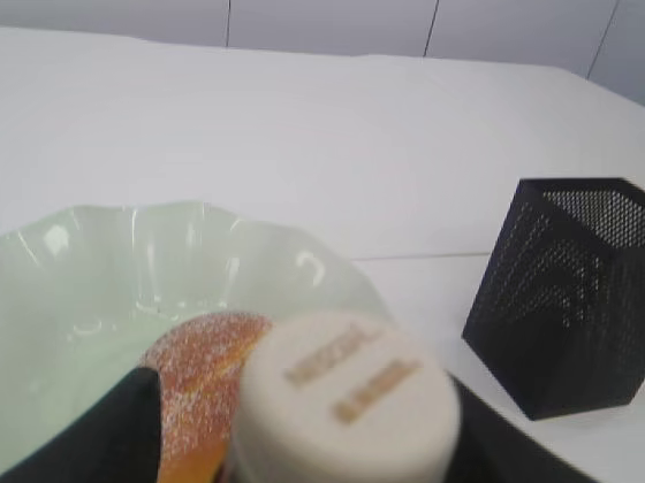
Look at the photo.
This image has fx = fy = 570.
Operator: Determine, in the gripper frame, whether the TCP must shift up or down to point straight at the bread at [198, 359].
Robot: down
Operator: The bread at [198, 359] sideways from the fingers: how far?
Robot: 3.5 cm to the left
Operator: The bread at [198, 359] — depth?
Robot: 22.9 cm
